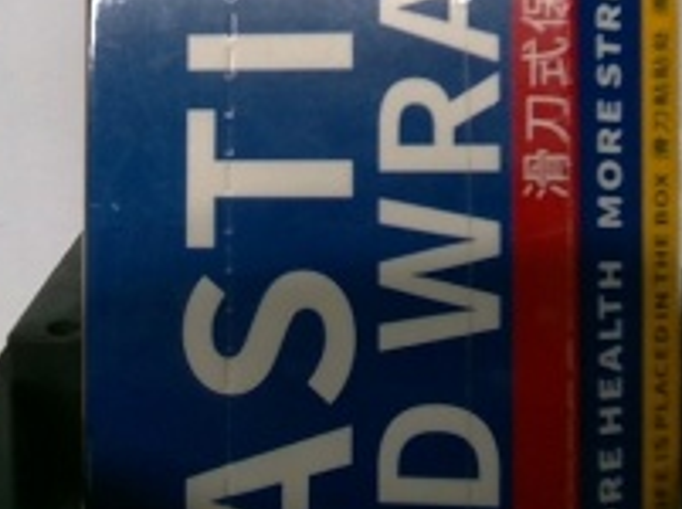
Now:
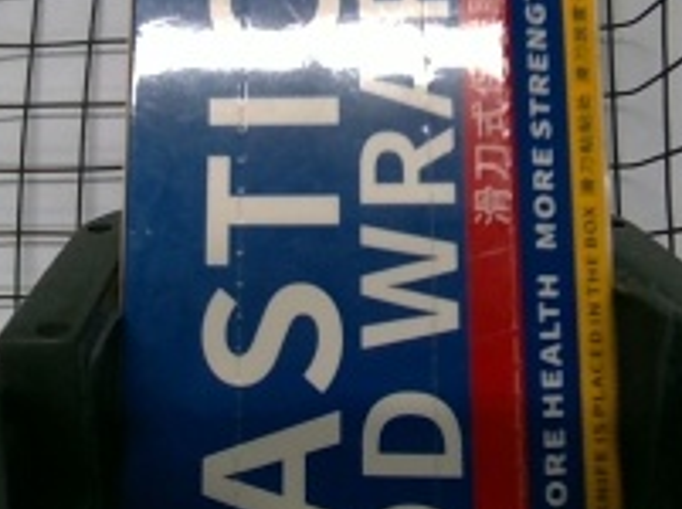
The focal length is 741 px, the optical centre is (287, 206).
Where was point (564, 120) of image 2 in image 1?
moved
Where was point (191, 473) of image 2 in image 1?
moved
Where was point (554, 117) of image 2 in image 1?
moved
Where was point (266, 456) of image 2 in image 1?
moved
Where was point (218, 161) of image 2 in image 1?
moved
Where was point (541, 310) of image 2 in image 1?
moved
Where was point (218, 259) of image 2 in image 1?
moved
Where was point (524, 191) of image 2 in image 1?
moved
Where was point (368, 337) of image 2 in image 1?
moved
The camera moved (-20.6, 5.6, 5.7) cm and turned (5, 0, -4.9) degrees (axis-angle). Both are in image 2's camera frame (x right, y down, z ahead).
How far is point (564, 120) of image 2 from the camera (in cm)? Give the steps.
In image 1: it moved, so can't triangulate
Depth ≈ 6.3 cm
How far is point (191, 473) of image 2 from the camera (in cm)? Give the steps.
In image 1: it moved, so can't triangulate
Depth ≈ 6.4 cm
